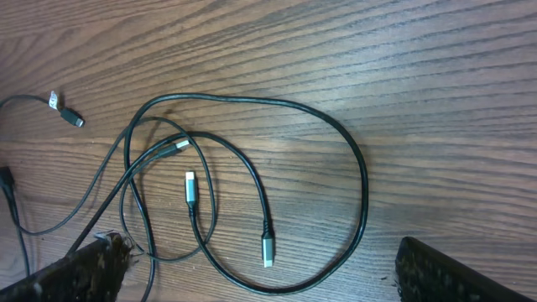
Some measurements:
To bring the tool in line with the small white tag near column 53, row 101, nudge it left.
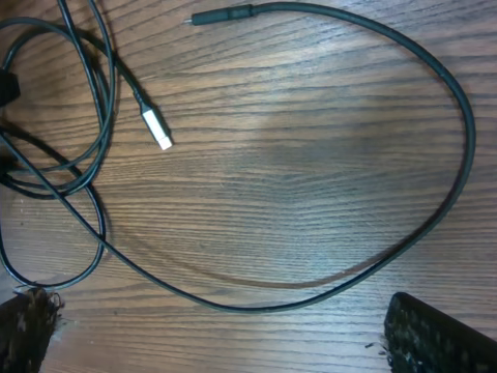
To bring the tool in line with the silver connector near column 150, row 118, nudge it left.
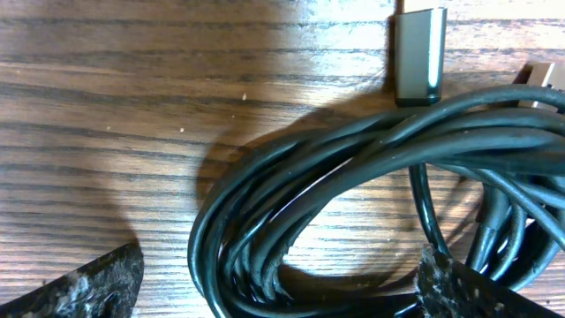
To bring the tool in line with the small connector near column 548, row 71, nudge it right.
